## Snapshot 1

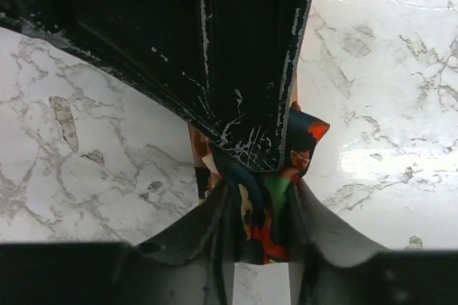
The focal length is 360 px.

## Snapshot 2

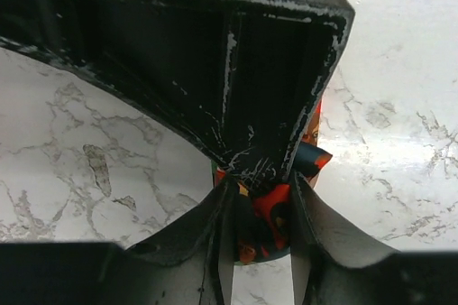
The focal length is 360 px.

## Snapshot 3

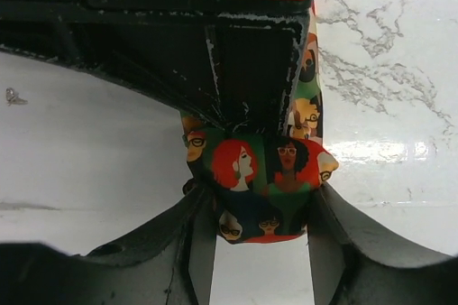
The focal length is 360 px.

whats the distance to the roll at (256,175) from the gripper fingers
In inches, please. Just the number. 1.1
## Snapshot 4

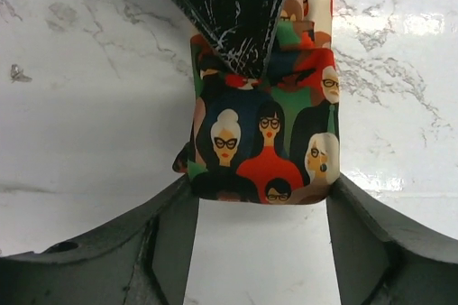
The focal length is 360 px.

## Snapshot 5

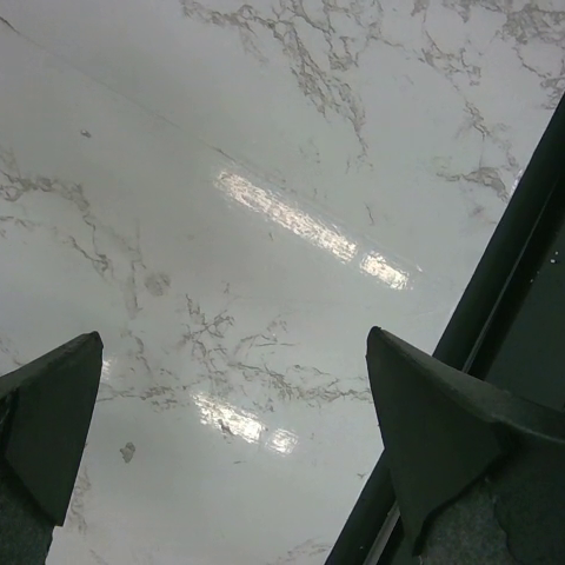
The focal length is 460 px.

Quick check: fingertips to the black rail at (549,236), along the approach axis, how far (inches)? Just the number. 5.2
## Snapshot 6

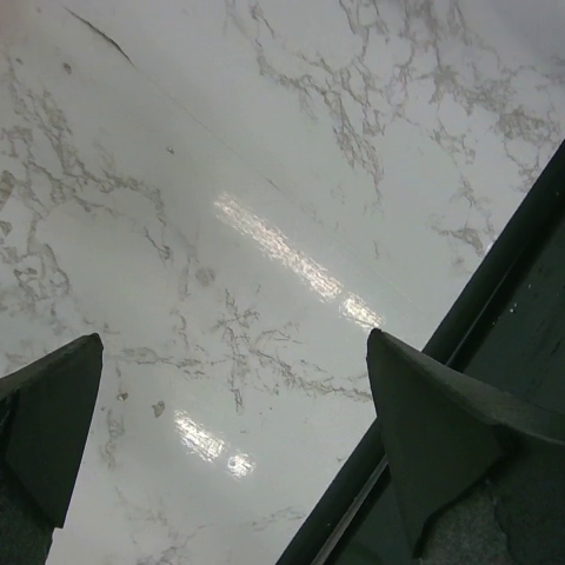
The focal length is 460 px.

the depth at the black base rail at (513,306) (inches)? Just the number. 14.6
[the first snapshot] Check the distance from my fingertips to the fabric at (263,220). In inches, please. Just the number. 1.0
